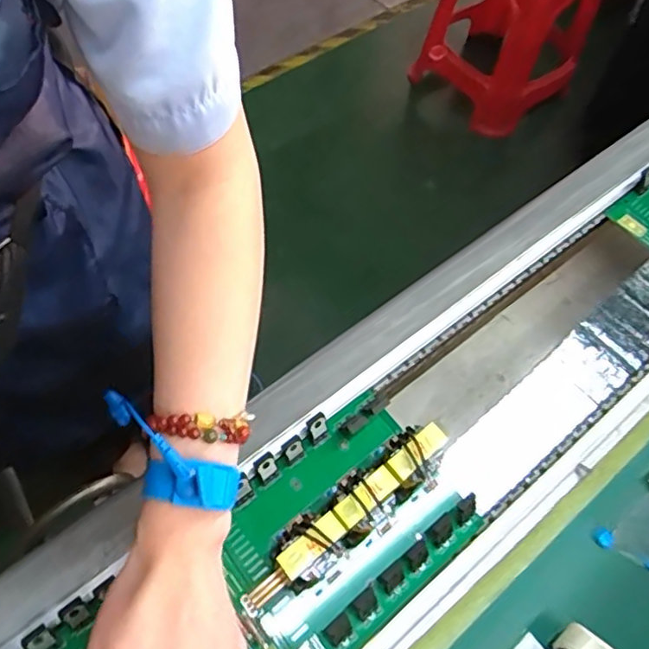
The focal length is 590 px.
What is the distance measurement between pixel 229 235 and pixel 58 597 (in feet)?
0.845

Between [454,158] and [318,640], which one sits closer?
[318,640]

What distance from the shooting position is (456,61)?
168.7 centimetres

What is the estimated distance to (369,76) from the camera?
79.28 inches

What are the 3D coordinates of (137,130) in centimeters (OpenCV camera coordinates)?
(-9.4, -9.9, 28.1)

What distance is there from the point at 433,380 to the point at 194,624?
36.4cm

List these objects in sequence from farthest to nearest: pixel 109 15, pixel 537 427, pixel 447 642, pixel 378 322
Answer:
1. pixel 537 427
2. pixel 378 322
3. pixel 447 642
4. pixel 109 15

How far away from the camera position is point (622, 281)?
0.673 m

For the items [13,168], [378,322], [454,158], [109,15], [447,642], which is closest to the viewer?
[109,15]

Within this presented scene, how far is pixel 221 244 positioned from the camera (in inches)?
12.49

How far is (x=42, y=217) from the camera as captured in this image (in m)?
0.432

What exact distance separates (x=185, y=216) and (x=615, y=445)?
0.350m

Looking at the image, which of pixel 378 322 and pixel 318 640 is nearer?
pixel 318 640

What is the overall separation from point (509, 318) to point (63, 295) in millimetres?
444

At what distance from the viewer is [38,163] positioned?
372mm

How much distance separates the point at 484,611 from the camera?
0.406 metres

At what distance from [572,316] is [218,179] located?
1.546 ft

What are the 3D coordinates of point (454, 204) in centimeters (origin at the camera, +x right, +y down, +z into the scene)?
(35.9, -34.8, 165.5)

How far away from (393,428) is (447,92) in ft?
5.111

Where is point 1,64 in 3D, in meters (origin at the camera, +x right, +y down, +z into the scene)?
(-0.155, -0.125, 0.258)

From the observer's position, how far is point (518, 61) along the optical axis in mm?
1517

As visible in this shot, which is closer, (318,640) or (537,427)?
(318,640)

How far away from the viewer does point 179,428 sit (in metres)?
0.313
